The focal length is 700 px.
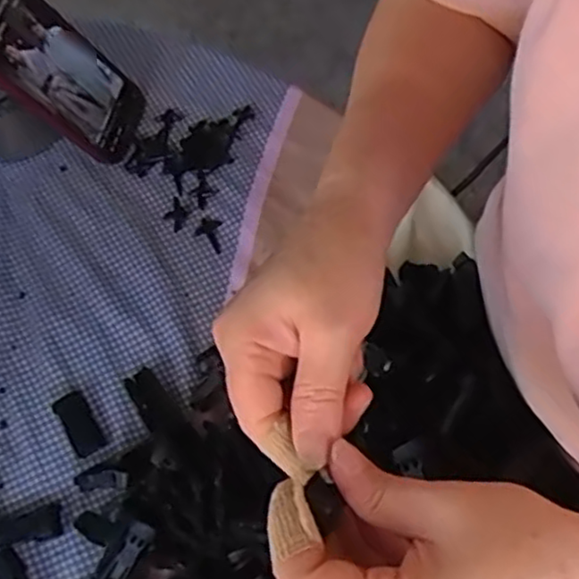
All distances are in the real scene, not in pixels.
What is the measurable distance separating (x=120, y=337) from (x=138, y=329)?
0.014 meters

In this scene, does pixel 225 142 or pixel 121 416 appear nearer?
pixel 121 416

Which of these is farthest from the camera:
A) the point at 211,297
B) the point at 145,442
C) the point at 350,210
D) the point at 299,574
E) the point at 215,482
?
the point at 211,297

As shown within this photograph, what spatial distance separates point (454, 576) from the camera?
0.218 metres

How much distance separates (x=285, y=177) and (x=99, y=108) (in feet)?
0.529

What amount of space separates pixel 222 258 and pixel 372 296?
28.8cm

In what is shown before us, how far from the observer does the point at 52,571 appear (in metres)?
0.476

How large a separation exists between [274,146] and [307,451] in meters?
0.364

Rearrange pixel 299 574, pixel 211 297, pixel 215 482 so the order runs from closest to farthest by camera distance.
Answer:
pixel 299 574 < pixel 215 482 < pixel 211 297

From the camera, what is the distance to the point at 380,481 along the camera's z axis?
0.839 feet

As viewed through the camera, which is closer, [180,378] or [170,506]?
[170,506]

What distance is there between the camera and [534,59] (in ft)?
0.782

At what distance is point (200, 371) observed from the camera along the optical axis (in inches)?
19.84

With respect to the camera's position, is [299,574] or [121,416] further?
[121,416]

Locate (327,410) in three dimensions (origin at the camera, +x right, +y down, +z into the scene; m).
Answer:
(0.015, 0.046, 0.266)

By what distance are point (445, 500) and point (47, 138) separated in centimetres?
48.6

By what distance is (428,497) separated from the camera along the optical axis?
24.1 centimetres

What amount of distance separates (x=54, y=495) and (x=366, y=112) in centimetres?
34.3

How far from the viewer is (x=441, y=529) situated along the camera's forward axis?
0.230 m

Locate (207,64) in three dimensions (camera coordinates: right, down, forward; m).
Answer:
(-0.071, -0.197, 0.609)

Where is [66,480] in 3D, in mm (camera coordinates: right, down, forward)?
(-154, 132, 498)

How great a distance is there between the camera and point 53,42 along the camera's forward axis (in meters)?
0.536

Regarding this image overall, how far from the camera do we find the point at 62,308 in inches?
21.60
